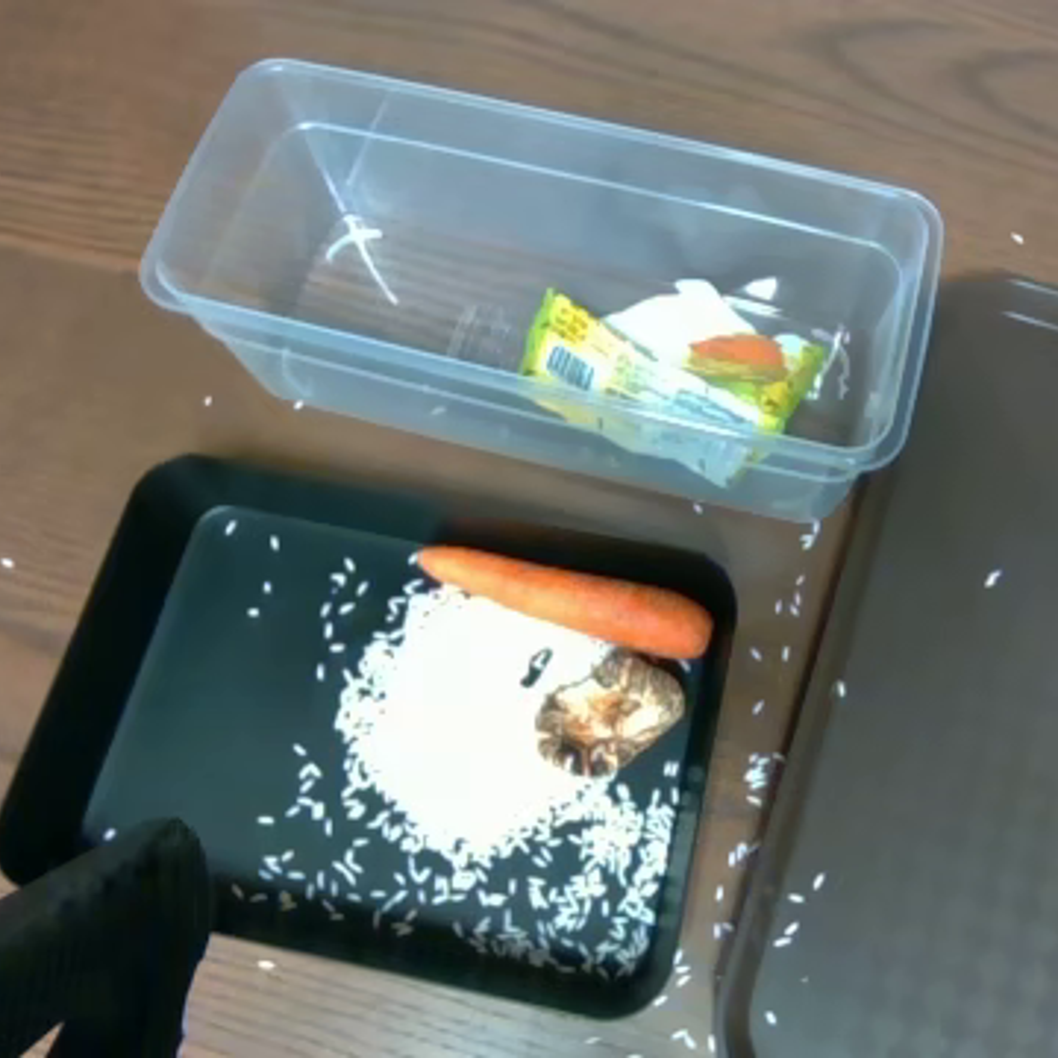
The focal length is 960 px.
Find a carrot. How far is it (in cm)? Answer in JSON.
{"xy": [621, 612], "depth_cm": 41.3}
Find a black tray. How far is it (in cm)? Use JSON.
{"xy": [166, 745], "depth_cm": 41.5}
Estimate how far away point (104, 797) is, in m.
0.407
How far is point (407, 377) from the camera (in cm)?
39.4
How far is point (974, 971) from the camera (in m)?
0.389
